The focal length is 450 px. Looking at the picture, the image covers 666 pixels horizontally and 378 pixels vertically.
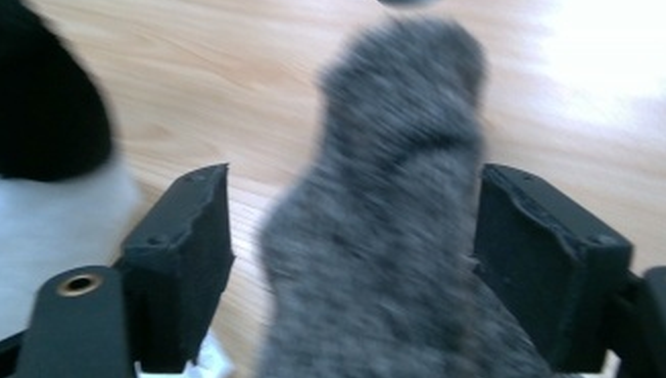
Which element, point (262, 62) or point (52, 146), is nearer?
point (52, 146)

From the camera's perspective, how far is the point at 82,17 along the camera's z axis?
0.34m

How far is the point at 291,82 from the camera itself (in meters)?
0.26

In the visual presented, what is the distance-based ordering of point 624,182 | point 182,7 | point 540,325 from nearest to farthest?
point 540,325, point 624,182, point 182,7

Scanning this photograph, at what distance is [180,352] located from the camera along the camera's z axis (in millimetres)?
70

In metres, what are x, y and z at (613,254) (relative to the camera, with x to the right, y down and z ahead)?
(0.042, 0.010, 0.069)

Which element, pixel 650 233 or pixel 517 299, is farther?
pixel 650 233

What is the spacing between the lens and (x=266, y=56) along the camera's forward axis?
0.897 feet

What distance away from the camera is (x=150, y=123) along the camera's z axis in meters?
0.26

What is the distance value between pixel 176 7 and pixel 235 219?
0.646 ft

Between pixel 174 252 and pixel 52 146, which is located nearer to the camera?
pixel 174 252

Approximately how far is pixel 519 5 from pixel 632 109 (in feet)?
0.30

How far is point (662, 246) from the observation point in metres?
0.18

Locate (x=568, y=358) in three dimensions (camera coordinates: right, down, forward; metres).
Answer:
(0.038, 0.027, 0.074)

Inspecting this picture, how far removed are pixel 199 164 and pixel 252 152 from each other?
0.097 ft

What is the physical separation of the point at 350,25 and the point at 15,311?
0.23m

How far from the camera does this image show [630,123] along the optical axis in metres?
0.21

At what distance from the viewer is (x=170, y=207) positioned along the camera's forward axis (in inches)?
3.17

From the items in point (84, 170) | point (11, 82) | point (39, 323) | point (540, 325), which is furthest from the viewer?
point (84, 170)

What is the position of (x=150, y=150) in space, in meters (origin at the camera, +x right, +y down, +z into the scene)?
(-0.104, -0.022, 0.247)

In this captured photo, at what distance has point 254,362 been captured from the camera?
176 mm

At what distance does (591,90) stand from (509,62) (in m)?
0.04

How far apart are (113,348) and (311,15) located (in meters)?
0.27
